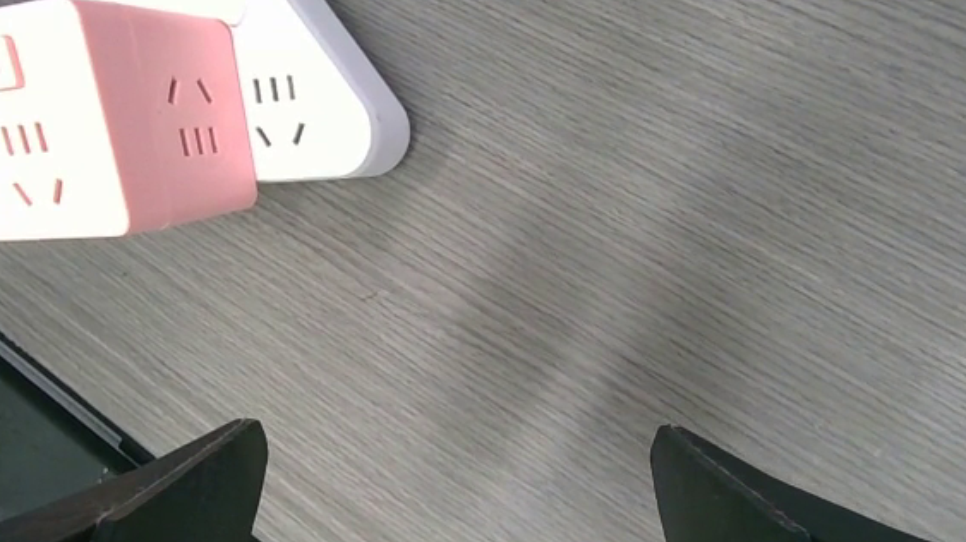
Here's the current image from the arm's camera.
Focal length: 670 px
Measured left/right from the fingertips, the pink square adapter sits 0.092 metres to the left.
The fingertips would draw level with the pink square adapter after a forward move of 0.074 metres.
